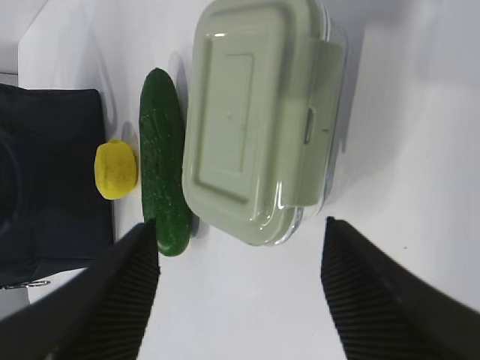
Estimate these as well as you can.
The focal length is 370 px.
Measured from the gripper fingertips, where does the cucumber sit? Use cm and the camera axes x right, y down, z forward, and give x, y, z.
-6.8, -2.0, 20.5
